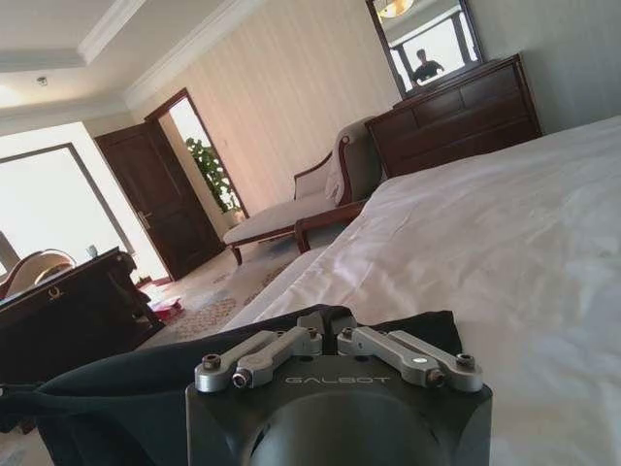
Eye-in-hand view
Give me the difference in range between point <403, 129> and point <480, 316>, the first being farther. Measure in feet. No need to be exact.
8 feet

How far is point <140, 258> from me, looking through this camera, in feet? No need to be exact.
17 feet

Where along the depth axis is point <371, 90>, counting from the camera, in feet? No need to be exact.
11 feet

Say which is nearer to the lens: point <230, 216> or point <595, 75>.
point <595, 75>

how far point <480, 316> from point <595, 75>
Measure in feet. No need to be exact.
10 feet

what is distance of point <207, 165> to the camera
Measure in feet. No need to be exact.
18 feet

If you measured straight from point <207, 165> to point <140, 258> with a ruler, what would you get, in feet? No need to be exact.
5 feet

